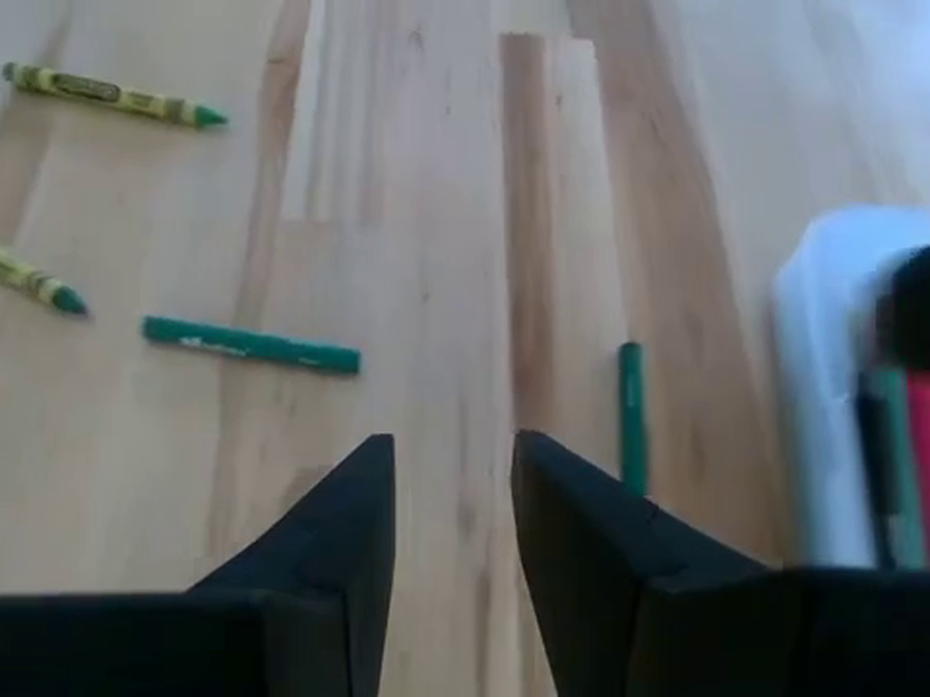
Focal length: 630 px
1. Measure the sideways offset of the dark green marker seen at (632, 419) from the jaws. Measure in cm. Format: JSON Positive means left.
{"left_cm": -7.1}
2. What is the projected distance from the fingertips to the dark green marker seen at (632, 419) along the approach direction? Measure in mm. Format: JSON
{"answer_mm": 94}
